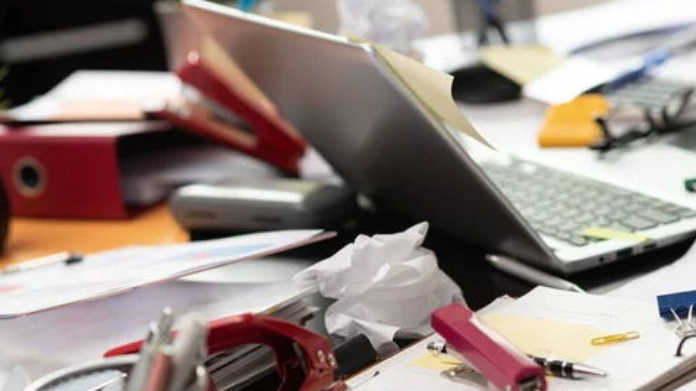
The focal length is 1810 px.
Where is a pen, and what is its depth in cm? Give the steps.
Location: (542, 362)
Edge pixels: (427, 346), (605, 374)
Size in the image = sqrt((605 - 427)^2 + (374 - 346)^2) = 180 px
Actual size ≈ 8.6 cm
Distance from the camera = focal length * actual size / size in the image = 1810 * 8.6 / 180 = 86.5 cm
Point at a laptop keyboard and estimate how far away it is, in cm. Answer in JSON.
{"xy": [578, 202], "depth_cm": 115.5}
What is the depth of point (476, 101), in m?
1.558
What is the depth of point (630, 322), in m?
0.913
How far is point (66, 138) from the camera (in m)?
1.327
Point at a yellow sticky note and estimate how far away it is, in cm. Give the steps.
Location: (534, 340)
Edge pixels: (409, 363), (604, 334)
Size in the image = sqrt((604 - 409)^2 + (363 - 334)^2) = 197 px
Actual size ≈ 9.9 cm
Distance from the camera = focal length * actual size / size in the image = 1810 * 9.9 / 197 = 91.0 cm
